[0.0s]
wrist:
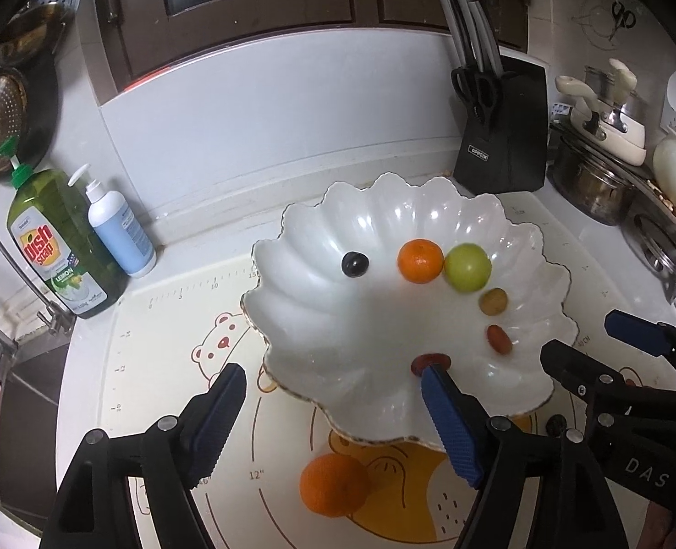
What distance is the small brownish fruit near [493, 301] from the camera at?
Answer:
The small brownish fruit near [493, 301] is at a depth of 23.2 cm.
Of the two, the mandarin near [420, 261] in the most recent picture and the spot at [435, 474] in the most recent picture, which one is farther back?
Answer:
Between the mandarin near [420, 261] in the most recent picture and the spot at [435, 474] in the most recent picture, the more distant from the lens is the mandarin near [420, 261] in the most recent picture.
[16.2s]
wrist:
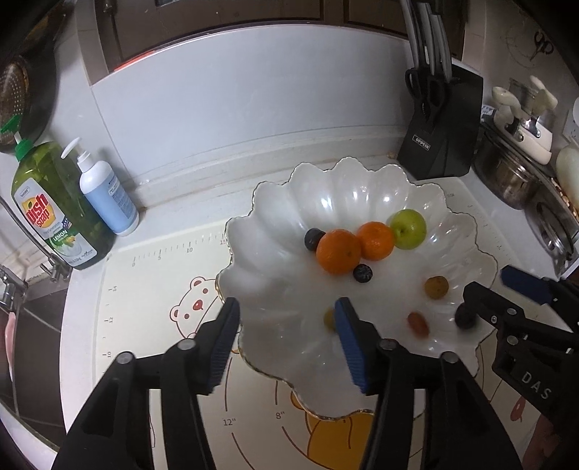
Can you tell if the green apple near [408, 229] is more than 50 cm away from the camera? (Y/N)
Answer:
N.
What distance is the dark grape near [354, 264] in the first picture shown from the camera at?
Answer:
From where the picture was taken, the dark grape near [354, 264] in the first picture shown is about 27.7 cm away.
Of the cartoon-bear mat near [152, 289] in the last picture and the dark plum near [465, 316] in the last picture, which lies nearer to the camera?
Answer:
In the depth comparison of the cartoon-bear mat near [152, 289] in the last picture and the dark plum near [465, 316] in the last picture, the closer one is the dark plum.
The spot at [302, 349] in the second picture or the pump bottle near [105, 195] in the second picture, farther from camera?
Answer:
As for the spot at [302, 349] in the second picture and the pump bottle near [105, 195] in the second picture, the farther away is the pump bottle near [105, 195] in the second picture.
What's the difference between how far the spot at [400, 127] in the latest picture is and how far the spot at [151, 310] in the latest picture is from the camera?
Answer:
Relative to the spot at [151, 310] in the latest picture, the spot at [400, 127] in the latest picture is further back by 13.6 cm.
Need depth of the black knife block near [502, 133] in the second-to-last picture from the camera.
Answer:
From where the picture was taken, the black knife block near [502, 133] in the second-to-last picture is about 30.7 cm away.
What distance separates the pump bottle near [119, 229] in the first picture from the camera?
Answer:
The pump bottle near [119, 229] in the first picture has a depth from the camera of 28.2 cm.
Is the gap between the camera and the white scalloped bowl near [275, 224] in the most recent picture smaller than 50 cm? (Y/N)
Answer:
Y.
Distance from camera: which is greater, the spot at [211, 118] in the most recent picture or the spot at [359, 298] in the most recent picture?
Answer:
Measured from the camera, the farther of the spot at [211, 118] in the most recent picture and the spot at [359, 298] in the most recent picture is the spot at [211, 118] in the most recent picture.
